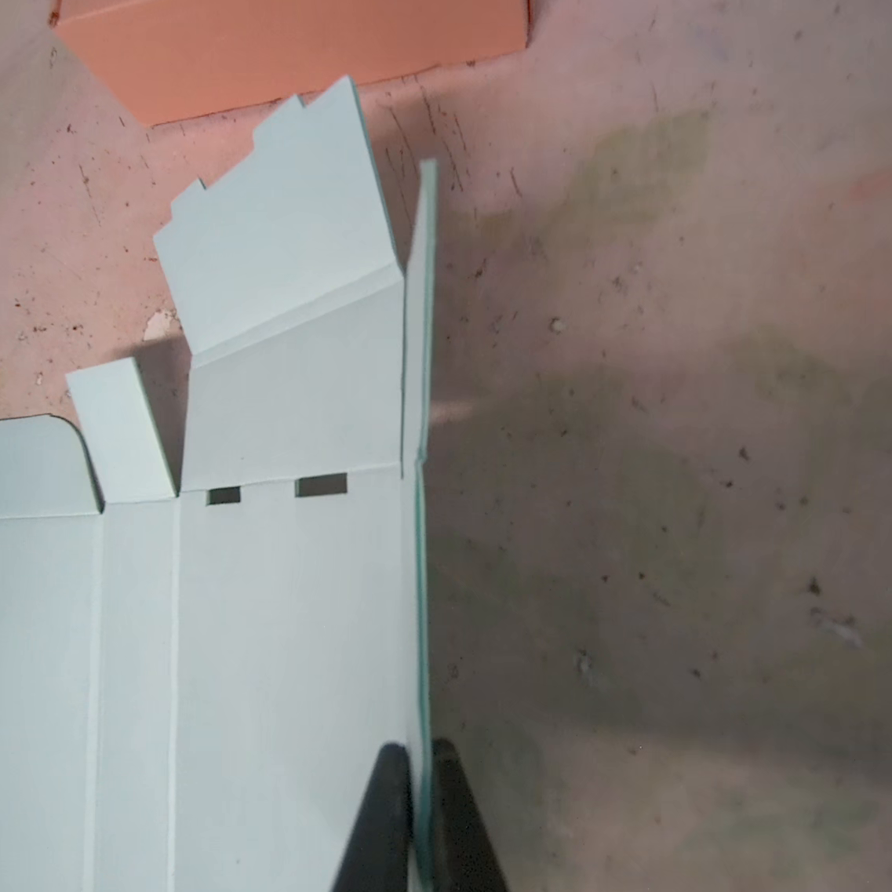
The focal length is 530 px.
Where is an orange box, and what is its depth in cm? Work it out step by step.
Pixel: (195, 42)
Edges: (71, 49), (521, 49)
Size in the image = 521 − 71 = 450 px
True size ≈ 14.8 cm
Depth = focal length × true size / size in the image = 530 × 14.8 / 450 = 17.4 cm
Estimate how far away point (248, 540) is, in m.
0.165
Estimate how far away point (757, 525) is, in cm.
13.5
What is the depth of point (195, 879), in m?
0.161
